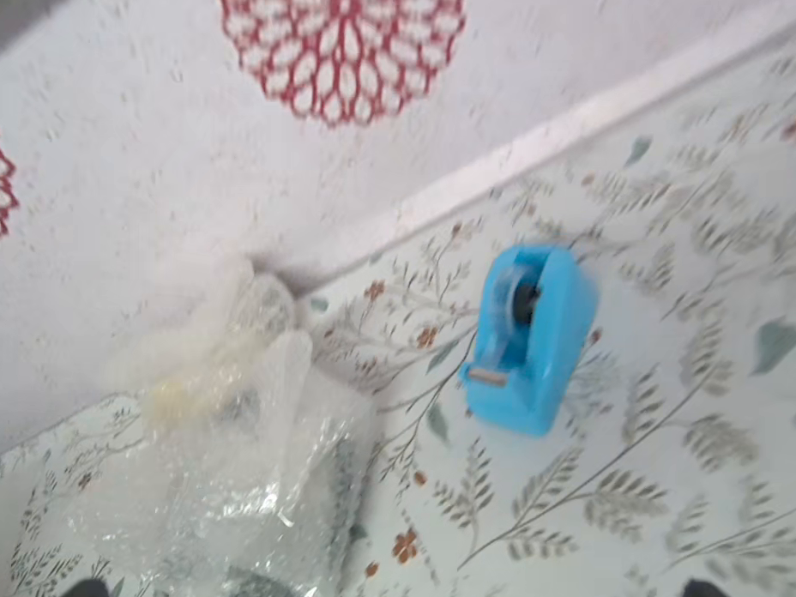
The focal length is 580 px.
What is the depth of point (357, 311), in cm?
46.6
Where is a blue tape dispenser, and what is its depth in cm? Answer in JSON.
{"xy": [536, 316], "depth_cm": 32.7}
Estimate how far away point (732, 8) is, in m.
0.422
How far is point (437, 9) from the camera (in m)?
0.410
